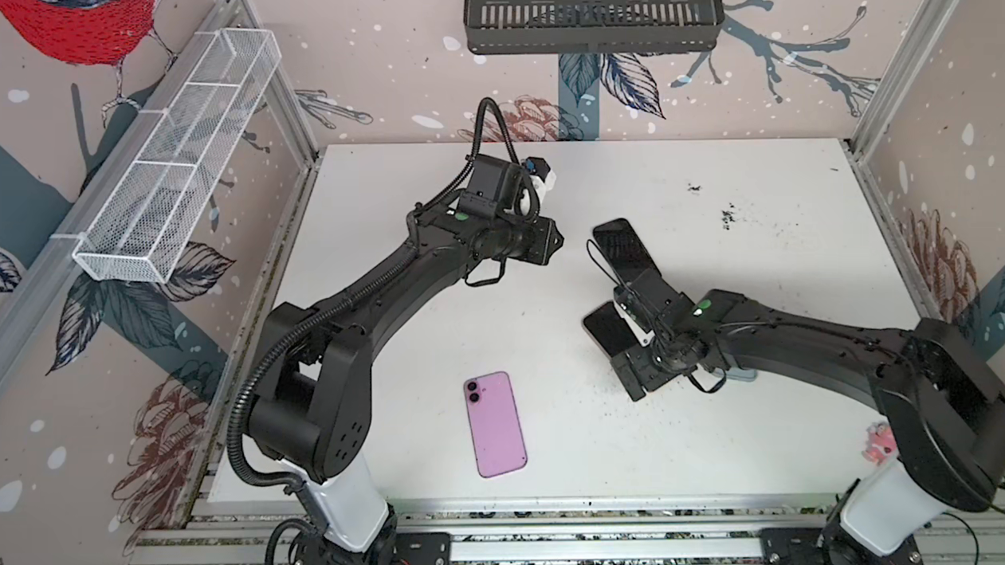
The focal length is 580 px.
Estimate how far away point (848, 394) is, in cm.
51.5
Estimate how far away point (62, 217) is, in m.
0.663
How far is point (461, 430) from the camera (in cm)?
86.8
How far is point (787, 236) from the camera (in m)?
1.090
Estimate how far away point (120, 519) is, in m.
0.751
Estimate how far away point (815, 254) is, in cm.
106.2
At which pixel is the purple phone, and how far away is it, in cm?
(496, 439), 85.5 cm
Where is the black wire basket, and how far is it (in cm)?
(504, 13), 95.8 cm
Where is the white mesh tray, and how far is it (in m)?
(135, 234), 0.711 m
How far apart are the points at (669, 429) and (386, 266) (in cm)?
52.7
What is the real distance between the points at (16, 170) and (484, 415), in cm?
64.4
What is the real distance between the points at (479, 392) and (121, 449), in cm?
47.8
